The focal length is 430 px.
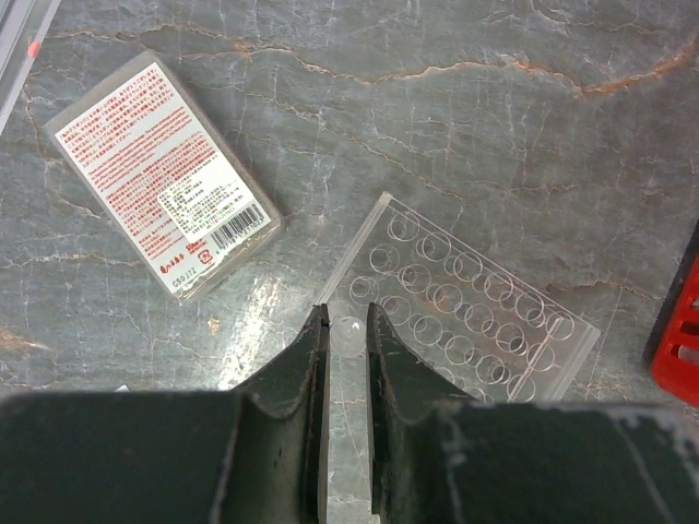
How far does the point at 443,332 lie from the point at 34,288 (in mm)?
230

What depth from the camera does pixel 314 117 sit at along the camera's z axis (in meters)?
0.24

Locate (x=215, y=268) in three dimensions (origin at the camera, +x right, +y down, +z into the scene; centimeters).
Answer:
(-7.0, 0.2, 21.3)

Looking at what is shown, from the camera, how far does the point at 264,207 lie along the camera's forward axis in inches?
8.42

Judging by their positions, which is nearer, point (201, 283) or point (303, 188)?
point (201, 283)

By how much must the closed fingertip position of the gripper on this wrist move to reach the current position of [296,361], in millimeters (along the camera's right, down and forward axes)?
(-11, 2, -54)

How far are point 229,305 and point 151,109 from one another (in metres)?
0.11

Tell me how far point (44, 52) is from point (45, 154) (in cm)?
5.6

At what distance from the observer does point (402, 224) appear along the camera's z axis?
245 millimetres

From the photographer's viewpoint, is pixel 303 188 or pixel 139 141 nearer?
pixel 139 141

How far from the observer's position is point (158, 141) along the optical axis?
0.692 feet

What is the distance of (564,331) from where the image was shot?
245 millimetres

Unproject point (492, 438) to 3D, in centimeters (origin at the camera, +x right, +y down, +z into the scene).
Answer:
(1.0, 1.3, 3.2)

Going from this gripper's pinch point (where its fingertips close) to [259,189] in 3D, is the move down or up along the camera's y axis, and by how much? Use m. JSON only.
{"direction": "up", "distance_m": 0.057}

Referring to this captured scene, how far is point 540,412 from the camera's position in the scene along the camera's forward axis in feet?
0.11

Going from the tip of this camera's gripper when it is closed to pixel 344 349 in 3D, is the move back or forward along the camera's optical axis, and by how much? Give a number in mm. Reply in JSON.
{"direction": "forward", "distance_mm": 95}

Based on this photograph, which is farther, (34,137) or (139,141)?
(34,137)

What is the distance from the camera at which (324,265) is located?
243mm

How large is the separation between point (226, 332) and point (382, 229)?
106 mm

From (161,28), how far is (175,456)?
0.27 metres

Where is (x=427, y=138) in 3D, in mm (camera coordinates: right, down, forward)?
(41, -72, 246)

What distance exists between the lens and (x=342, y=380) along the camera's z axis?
24.5 cm

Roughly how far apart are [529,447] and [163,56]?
27.3cm

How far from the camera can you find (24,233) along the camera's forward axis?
235 millimetres

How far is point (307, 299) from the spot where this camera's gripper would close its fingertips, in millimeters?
97
